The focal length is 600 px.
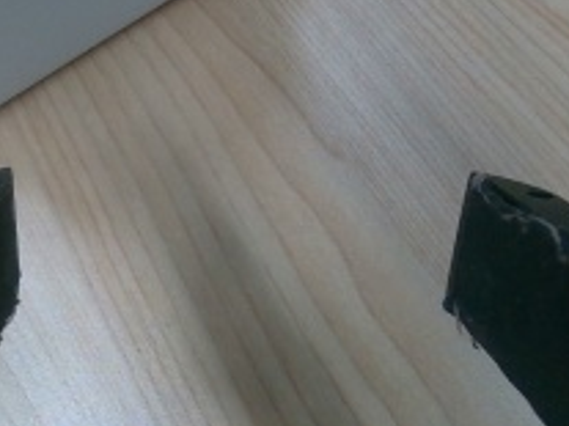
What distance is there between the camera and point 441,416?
6.53 inches

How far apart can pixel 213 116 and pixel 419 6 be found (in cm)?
7.4

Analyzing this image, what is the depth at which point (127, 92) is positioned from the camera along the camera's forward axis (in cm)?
18.4

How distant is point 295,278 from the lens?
0.565ft

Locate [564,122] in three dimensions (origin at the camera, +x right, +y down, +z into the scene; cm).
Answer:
(7.9, -2.7, 18.7)

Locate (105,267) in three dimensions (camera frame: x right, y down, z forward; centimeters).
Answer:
(-5.3, 1.6, 17.0)

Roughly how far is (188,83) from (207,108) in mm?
11

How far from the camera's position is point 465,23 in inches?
7.64

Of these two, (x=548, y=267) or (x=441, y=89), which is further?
(x=441, y=89)

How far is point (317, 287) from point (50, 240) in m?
0.079

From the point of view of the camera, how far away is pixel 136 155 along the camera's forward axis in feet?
0.586

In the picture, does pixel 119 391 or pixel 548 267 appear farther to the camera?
pixel 119 391

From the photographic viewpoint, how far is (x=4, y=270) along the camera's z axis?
0.290ft

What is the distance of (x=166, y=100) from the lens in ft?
0.602

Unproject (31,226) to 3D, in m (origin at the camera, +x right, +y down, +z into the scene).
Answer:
(-0.077, 0.004, 0.172)

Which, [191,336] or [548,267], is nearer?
[548,267]

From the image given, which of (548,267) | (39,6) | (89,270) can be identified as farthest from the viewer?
(89,270)

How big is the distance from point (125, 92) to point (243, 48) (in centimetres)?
4.0

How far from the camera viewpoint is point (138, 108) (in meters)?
0.182

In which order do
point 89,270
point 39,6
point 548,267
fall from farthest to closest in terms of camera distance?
1. point 89,270
2. point 39,6
3. point 548,267

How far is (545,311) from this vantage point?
0.285 feet

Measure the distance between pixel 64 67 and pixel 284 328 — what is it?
10.8cm
